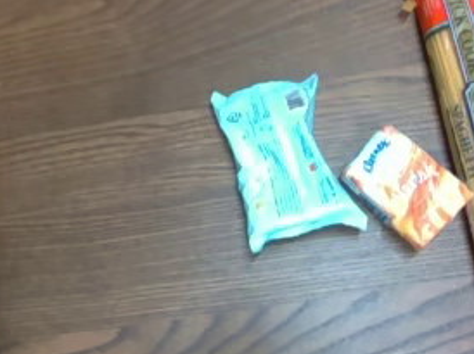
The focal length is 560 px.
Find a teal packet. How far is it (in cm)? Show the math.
Position in the image: (298, 202)
Edge pixels: (268, 83), (307, 232)
Size in pixels = √((307 - 268)² + (232 - 83)²) = 154 px
Actual size ≈ 11.8 cm
Depth = focal length × actual size / size in pixels = 560 × 11.8 / 154 = 42.9 cm
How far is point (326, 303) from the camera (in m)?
0.392
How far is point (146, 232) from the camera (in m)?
0.430
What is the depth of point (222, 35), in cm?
48.2
